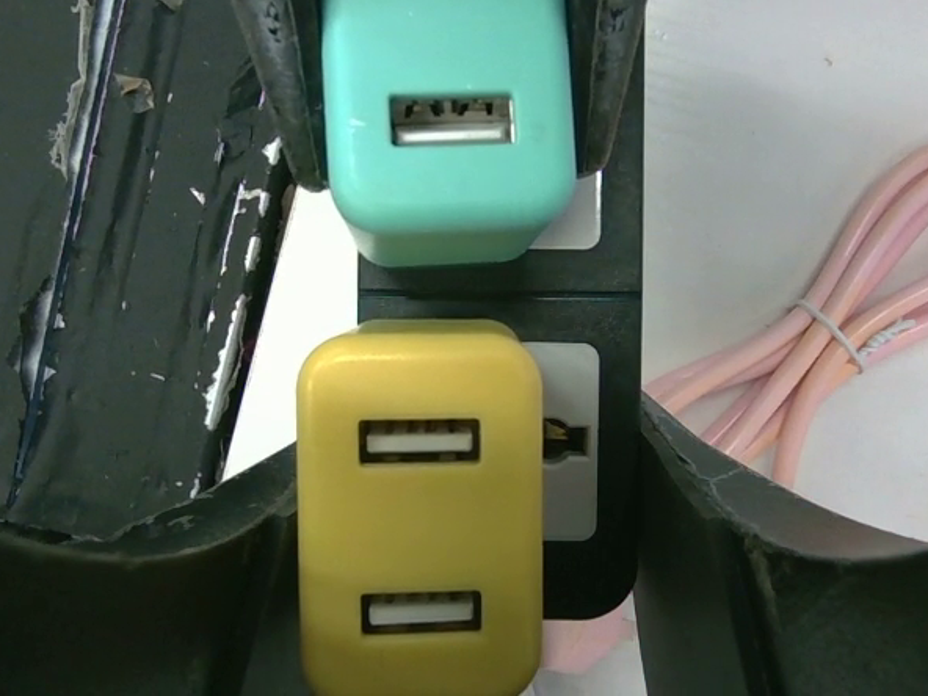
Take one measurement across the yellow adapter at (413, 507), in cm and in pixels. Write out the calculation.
Actual size ≈ 2.5 cm
Edges: (298, 507), (541, 507)
Size in the image = 541 - 298 = 243 px
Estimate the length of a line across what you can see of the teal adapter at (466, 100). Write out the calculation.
Actual size ≈ 2.5 cm
Edges: (324, 107), (571, 95)
Size in the image = √((571 - 324)² + (107 - 95)²) = 247 px
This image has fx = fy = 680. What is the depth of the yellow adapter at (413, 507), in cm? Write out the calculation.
Distance from the camera = focal length × actual size / size in the image = 680 × 2.5 / 243 = 7.0 cm
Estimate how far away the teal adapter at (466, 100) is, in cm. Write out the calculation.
Distance from the camera = focal length × actual size / size in the image = 680 × 2.5 / 247 = 6.9 cm
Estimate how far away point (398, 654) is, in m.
0.070
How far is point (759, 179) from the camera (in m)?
0.216
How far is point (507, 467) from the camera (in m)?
0.070
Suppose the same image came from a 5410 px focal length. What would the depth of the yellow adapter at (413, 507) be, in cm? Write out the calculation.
Distance from the camera = focal length × actual size / size in the image = 5410 × 2.5 / 243 = 55.7 cm
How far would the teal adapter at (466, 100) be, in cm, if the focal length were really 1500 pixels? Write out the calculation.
Distance from the camera = focal length × actual size / size in the image = 1500 × 2.5 / 247 = 15.2 cm
